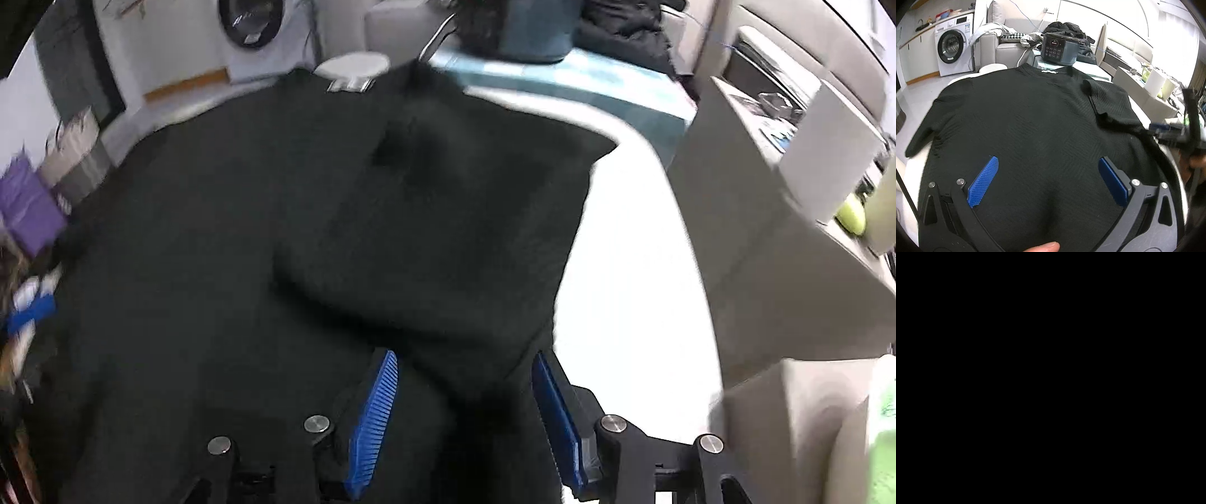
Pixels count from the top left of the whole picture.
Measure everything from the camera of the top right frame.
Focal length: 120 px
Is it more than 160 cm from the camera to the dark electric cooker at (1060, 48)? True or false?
False
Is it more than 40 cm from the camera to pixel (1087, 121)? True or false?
False
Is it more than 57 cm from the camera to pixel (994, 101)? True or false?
False
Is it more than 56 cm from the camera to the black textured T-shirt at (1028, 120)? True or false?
False
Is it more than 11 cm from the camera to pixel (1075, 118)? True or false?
True
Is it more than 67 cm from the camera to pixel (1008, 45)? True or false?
True
